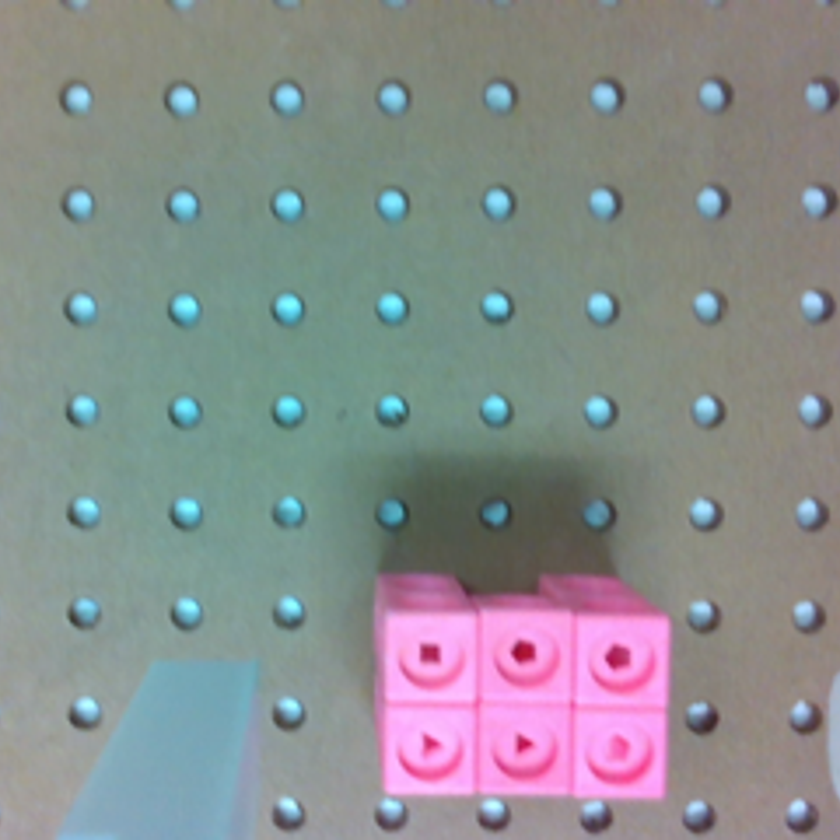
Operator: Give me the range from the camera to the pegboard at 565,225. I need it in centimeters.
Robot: ~25.7 centimeters
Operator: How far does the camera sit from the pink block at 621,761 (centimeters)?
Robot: ~22.5 centimeters
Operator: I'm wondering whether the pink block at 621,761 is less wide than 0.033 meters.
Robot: yes
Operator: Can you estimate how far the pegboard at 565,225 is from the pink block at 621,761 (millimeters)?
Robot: ~122 millimeters
